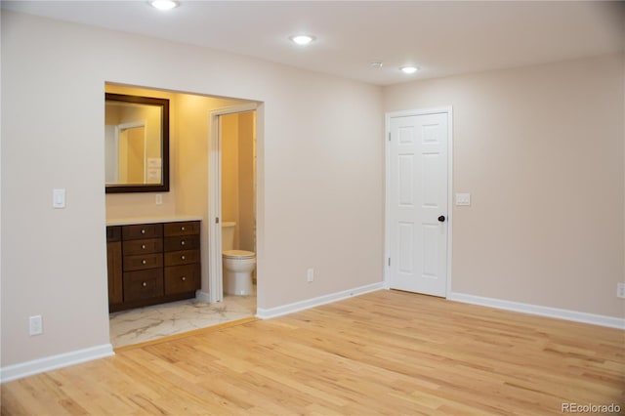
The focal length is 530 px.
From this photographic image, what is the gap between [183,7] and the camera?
10.9 ft

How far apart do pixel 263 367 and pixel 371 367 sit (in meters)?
0.74

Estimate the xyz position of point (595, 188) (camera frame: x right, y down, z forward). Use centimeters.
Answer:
(246, -17, 465)

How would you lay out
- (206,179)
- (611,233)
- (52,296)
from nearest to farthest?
(52,296) → (611,233) → (206,179)

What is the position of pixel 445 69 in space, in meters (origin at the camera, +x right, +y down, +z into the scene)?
(1.30, -1.34, 5.19)

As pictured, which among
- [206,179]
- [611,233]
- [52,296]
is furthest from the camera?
[206,179]

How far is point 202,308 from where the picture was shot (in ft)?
17.4

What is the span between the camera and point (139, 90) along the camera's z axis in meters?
5.40

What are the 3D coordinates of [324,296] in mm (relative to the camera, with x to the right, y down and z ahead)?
(125, 906, 5469)

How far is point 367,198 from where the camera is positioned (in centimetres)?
600

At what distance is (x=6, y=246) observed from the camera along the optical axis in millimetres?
3340

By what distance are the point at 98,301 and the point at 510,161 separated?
385 cm

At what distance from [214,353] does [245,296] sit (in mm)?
1907

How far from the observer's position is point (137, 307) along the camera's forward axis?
5.24m

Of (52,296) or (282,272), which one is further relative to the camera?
(282,272)

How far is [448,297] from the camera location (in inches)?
221

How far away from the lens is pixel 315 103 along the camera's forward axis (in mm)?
5336

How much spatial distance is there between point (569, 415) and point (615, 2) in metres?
2.49

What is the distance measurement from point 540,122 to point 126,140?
13.2 ft

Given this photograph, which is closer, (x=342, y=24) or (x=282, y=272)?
(x=342, y=24)

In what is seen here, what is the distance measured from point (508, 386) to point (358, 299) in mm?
2482

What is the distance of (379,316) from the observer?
195 inches

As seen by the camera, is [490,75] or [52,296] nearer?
[52,296]
